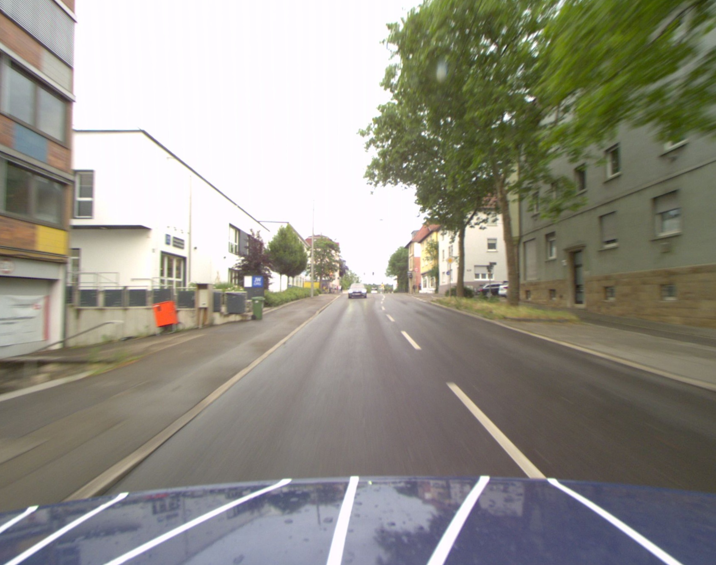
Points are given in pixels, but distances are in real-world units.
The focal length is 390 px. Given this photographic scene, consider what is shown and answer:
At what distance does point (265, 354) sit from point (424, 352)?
12.2 ft

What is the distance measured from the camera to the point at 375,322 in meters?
15.3

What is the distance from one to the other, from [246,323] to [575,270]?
682 inches

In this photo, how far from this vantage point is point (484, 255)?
4179cm

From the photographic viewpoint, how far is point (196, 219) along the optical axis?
27704 mm

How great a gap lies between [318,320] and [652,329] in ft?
40.9

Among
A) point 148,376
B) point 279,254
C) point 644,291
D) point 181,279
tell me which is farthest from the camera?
point 279,254

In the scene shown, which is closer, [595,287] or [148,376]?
[148,376]

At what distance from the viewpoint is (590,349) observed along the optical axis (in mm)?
8819

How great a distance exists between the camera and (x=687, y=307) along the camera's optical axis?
532 inches

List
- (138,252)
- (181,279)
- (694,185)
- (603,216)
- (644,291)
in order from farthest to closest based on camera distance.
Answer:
(181,279) > (138,252) > (603,216) > (644,291) > (694,185)

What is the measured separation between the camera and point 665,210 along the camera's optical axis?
1475cm

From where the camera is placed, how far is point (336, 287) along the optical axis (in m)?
76.3

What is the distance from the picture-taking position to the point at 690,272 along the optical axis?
13.3 meters

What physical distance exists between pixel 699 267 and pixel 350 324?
12123 mm

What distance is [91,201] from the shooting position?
20779 millimetres

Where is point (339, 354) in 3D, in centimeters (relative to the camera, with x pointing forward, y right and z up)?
(896, -44, -168)

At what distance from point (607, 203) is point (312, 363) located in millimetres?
16685

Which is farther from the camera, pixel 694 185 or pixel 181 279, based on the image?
pixel 181 279

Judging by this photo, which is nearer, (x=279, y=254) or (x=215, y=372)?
(x=215, y=372)

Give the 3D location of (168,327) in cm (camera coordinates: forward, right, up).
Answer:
(1488, -737, -174)

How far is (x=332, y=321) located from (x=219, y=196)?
2103 centimetres

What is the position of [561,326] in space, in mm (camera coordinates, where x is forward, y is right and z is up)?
(13183, 6935, -1517)
